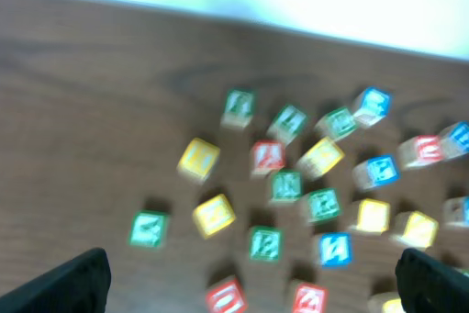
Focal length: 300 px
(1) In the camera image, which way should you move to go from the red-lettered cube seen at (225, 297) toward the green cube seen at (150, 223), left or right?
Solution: Left
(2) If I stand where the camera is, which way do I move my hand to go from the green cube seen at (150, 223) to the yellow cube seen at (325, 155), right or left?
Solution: Right
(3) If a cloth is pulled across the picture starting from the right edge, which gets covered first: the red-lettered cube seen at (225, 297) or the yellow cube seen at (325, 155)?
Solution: The yellow cube
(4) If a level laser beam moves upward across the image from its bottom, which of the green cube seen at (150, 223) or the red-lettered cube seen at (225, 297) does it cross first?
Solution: The red-lettered cube
